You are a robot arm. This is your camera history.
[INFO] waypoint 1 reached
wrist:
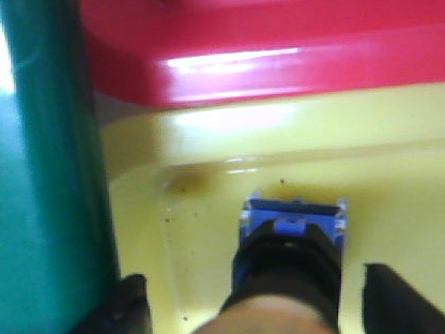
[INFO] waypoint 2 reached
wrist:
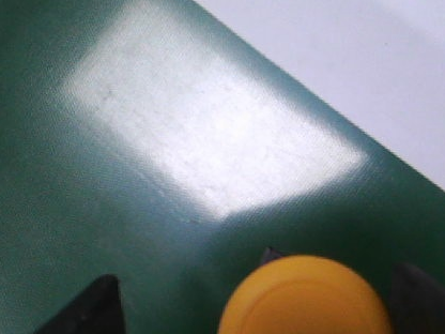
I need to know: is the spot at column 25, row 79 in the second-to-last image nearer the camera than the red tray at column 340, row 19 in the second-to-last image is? Yes
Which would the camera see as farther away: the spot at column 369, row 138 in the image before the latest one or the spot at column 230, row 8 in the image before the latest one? spot at column 230, row 8 in the image before the latest one
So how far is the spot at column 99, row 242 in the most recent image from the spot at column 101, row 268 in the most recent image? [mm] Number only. 10
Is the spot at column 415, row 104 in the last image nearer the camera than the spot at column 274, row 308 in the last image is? No
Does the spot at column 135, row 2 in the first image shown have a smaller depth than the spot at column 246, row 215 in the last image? Yes
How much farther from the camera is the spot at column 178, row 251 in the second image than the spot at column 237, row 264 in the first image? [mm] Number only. 55
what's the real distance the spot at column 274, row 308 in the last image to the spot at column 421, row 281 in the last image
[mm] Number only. 30
